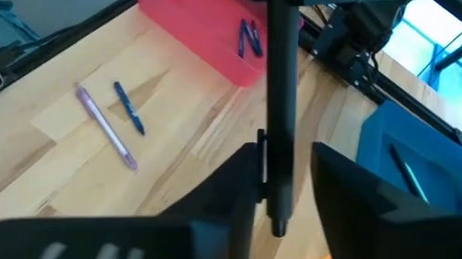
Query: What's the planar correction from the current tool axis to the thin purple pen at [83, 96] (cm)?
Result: left 24.7, down 7.5
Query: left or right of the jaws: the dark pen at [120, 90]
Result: left
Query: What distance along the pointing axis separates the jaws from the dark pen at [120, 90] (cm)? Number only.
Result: 30.2
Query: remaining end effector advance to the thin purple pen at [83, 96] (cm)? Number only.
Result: 27.7
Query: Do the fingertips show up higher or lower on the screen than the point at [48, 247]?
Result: higher
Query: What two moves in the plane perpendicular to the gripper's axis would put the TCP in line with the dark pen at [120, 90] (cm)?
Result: left 20.8, down 7.4
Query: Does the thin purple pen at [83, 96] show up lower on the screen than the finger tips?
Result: no
